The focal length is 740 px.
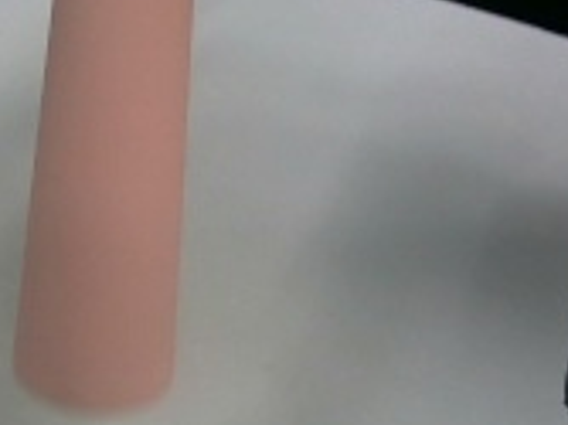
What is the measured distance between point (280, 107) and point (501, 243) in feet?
0.392

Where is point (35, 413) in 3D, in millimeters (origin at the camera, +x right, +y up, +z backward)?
(-71, -58, -203)

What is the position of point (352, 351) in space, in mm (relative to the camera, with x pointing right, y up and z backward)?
(22, -47, -255)

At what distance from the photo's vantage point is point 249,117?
35.7 cm

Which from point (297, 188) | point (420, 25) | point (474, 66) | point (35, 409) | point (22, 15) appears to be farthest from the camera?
point (420, 25)

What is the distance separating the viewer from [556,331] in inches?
11.40

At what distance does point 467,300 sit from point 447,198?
0.206ft

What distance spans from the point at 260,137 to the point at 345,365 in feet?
0.430

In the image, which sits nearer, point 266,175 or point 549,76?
point 266,175

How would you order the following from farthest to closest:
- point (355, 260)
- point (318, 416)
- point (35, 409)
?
point (355, 260) > point (318, 416) > point (35, 409)

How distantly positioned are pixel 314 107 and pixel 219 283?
14.3 cm

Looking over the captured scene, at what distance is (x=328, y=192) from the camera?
0.324m

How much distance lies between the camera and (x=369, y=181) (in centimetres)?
33.7

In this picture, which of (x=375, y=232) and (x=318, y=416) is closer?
(x=318, y=416)

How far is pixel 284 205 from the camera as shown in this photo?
12.17 inches

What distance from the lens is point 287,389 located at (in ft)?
0.771

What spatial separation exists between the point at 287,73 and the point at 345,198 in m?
0.106

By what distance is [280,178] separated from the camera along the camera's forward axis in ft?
1.059

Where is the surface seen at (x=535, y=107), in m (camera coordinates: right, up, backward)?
(0.131, 0.056, -0.430)

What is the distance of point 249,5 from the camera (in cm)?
45.6

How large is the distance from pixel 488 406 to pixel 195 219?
12.1 centimetres

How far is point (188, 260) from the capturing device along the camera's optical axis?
26.9 cm

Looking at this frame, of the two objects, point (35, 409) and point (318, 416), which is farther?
point (318, 416)
